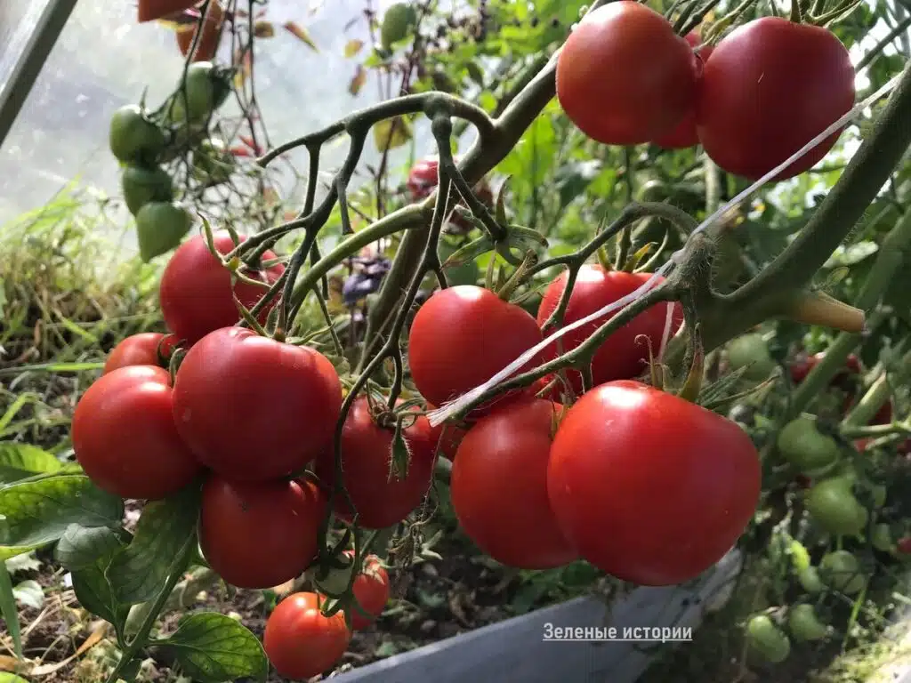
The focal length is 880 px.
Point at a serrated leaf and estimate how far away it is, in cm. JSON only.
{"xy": [154, 547], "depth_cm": 38.9}
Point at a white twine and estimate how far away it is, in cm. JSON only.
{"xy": [660, 272], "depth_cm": 34.3}
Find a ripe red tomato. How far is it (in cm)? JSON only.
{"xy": [649, 484], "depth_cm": 31.2}
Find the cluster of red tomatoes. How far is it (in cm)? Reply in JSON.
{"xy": [585, 449], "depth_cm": 32.1}
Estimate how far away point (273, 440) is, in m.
0.357
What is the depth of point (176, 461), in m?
0.383
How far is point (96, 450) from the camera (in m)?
0.384
